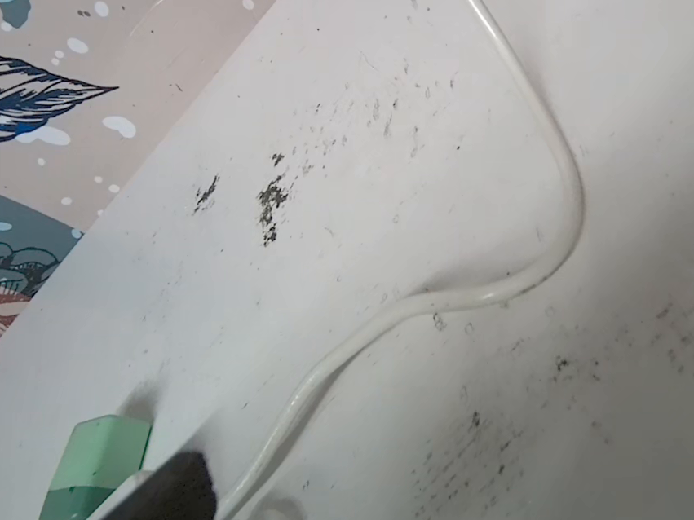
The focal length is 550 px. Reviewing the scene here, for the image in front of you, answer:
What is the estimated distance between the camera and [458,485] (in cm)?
19.3

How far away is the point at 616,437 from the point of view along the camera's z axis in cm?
15.6

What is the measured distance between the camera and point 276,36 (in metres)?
0.456

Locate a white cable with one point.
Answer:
(563,149)

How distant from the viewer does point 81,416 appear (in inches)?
17.03

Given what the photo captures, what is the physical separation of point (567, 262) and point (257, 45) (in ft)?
1.216

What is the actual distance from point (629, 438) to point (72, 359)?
16.93 inches

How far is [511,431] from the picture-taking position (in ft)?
0.600

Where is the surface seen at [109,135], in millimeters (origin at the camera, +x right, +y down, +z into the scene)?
(-218, -117, 586)

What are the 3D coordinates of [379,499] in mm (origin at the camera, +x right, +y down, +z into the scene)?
(15, 79, 217)

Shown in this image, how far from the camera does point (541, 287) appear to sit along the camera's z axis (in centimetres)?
19.0

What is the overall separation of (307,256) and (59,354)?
0.934 ft

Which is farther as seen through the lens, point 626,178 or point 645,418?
point 626,178

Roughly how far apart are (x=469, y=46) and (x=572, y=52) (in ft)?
0.219

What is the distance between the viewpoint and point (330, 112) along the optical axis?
347 mm

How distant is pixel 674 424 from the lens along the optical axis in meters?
0.144

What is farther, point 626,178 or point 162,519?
point 626,178

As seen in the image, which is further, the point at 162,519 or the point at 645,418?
the point at 645,418
